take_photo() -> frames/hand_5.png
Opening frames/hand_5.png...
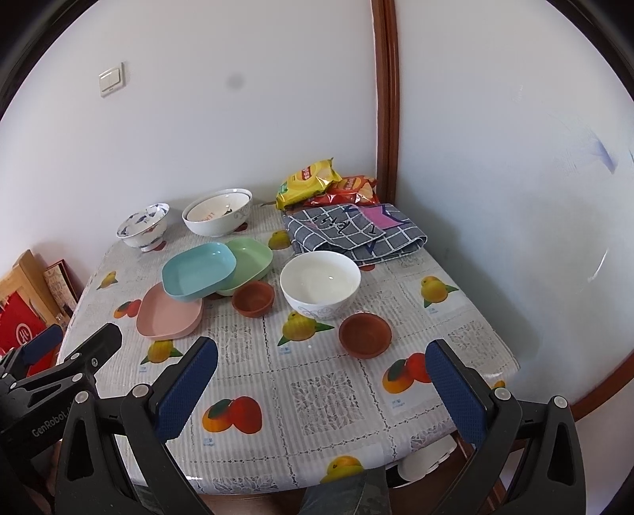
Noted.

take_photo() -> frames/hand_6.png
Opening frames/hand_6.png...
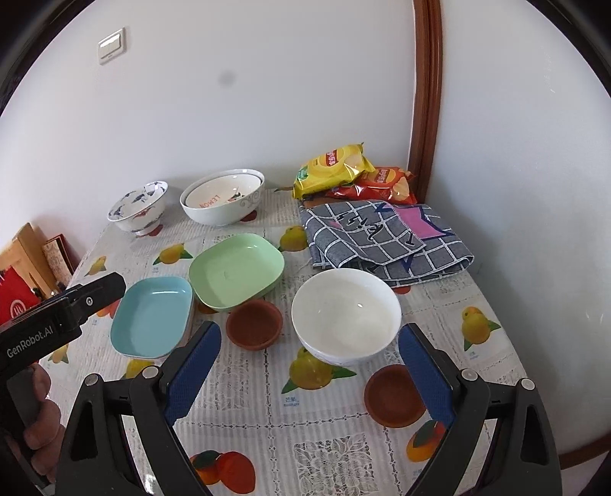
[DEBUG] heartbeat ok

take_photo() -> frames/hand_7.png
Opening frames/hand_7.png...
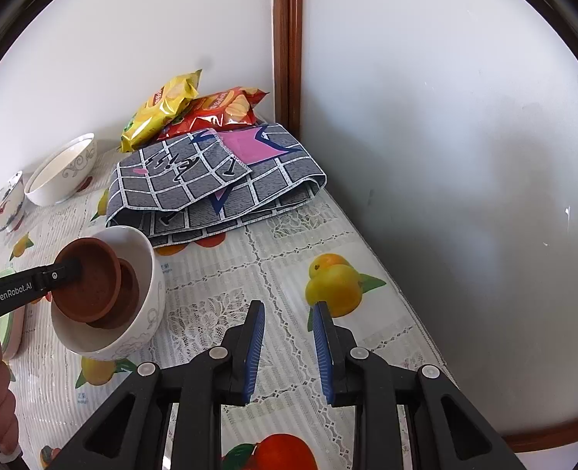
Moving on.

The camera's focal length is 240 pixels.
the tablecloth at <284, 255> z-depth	23.4 centimetres.
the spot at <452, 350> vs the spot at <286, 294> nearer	The spot at <286, 294>.
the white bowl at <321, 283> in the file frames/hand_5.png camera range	41.5 centimetres.
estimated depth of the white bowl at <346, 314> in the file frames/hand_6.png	29.8 centimetres.
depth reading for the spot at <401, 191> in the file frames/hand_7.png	33.2 centimetres.
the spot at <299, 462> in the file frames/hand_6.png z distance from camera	17.6 centimetres.
